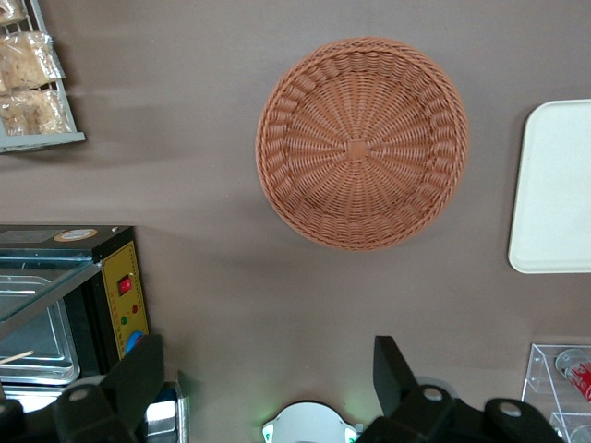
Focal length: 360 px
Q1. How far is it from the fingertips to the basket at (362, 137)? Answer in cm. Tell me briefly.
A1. My estimate: 42.9 cm.

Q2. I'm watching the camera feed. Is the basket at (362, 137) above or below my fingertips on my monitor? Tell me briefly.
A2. In the photo, the basket at (362, 137) is above the fingertips.

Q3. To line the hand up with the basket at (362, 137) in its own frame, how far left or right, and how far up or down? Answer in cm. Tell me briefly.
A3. You'd move 11.1 cm right and 12.1 cm up.

